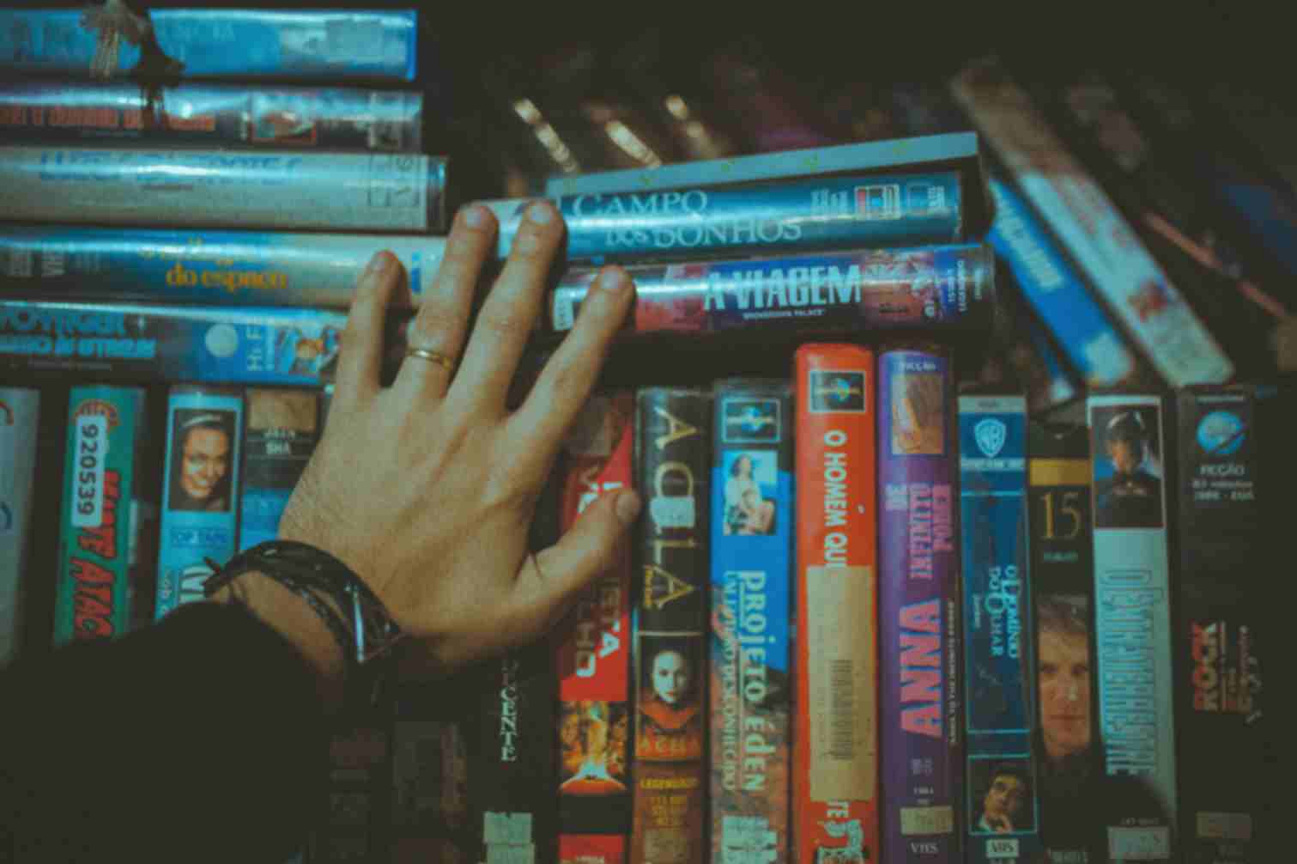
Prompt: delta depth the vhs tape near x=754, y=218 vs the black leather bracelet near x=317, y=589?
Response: Behind the black leather bracelet near x=317, y=589, at a greater camera distance, sits the vhs tape near x=754, y=218, by 0.056 metres.

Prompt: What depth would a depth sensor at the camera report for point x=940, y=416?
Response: The depth of point x=940, y=416 is 0.392 metres.

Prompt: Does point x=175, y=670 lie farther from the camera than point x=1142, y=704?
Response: No

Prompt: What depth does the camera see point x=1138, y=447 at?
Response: Looking through the camera, point x=1138, y=447 is about 0.397 metres away.

